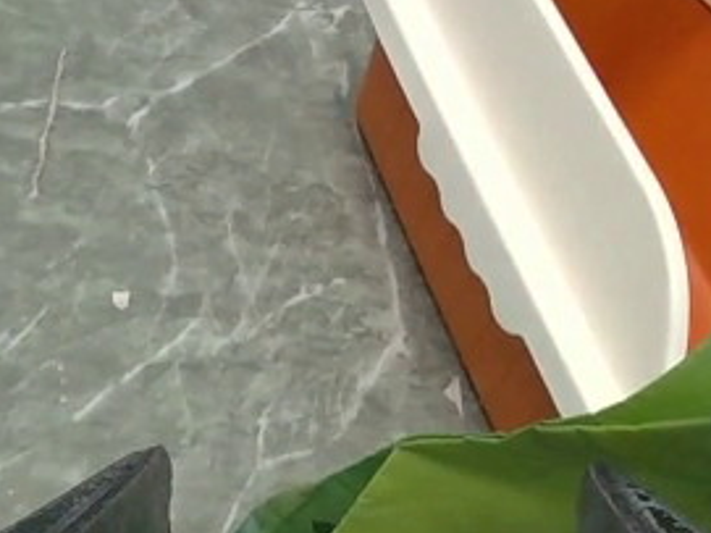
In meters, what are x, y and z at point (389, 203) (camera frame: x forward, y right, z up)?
(0.600, 0.021, 0.036)

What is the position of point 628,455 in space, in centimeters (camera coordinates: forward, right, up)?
(14.9, 4.1, -2.8)

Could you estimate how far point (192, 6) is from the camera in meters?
0.63

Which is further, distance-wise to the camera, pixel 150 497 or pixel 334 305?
pixel 334 305

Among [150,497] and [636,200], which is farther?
[636,200]

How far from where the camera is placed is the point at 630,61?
0.70 meters

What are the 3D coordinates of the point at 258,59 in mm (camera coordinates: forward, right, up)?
(626, -56, 122)

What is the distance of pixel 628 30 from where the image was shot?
2.230ft

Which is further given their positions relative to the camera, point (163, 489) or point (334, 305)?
point (334, 305)

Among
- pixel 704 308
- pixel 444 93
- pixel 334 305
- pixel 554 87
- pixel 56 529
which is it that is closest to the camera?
pixel 56 529

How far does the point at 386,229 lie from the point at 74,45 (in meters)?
0.20

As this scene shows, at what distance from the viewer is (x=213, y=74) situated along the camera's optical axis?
604 millimetres

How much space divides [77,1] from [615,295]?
34.7 centimetres

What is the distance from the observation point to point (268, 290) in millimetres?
528

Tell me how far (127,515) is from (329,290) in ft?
1.37

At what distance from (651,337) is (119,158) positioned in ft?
0.93

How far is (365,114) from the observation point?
0.61 meters

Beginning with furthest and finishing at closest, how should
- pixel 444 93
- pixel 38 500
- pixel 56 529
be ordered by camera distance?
pixel 444 93, pixel 38 500, pixel 56 529

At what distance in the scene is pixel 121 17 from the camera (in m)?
0.60

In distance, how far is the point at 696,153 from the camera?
0.68 meters

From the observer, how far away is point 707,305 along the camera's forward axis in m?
0.66

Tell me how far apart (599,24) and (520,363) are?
0.28 metres
